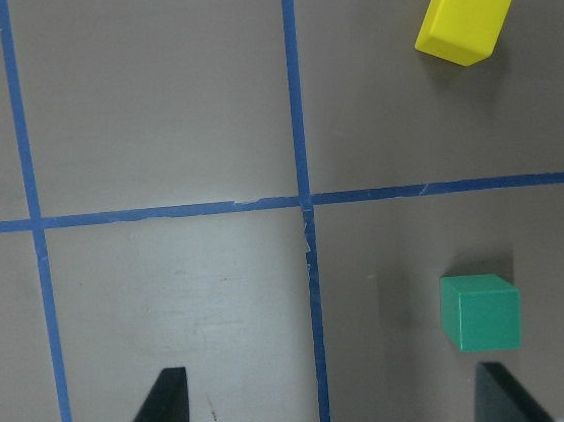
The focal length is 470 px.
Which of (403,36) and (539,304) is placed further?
(539,304)

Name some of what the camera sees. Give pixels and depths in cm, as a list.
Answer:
- green cube [481, 311]: 36.8 cm

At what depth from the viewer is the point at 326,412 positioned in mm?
436

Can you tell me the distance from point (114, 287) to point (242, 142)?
0.174 m

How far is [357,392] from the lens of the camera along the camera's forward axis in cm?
43.3

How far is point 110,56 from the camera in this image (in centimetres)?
39.9

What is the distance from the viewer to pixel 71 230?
420 millimetres

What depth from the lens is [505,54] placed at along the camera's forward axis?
15.38 inches

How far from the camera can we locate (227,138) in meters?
0.406

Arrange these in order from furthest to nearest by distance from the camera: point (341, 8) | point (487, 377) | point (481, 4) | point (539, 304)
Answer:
1. point (539, 304)
2. point (341, 8)
3. point (481, 4)
4. point (487, 377)

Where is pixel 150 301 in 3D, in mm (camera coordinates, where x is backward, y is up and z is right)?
(-427, -82, -118)

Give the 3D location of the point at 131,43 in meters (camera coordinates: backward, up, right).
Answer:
(-0.397, 0.141, -0.126)

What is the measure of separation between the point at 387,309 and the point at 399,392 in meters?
0.079

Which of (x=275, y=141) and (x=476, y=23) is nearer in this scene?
(x=476, y=23)

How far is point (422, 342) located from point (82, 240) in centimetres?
31.7

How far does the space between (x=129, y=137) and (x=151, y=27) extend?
0.094 metres

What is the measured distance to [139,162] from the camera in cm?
41.1

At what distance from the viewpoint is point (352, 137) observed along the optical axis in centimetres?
40.3
